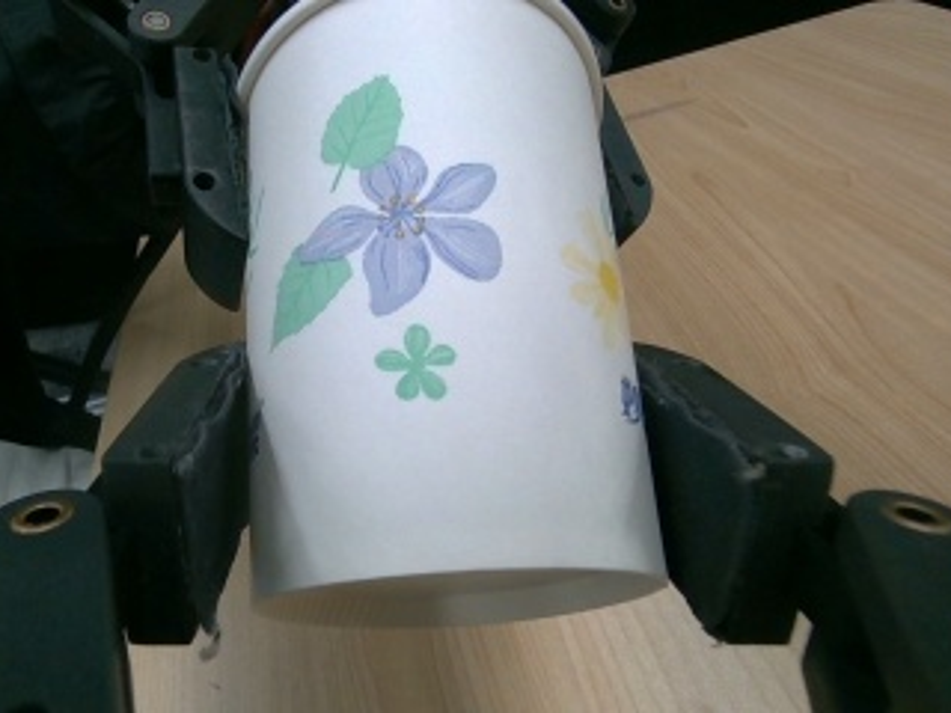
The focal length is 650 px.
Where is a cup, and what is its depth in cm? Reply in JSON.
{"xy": [444, 313], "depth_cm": 7.5}
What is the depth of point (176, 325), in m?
0.375
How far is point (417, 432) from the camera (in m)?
0.071
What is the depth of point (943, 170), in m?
0.328
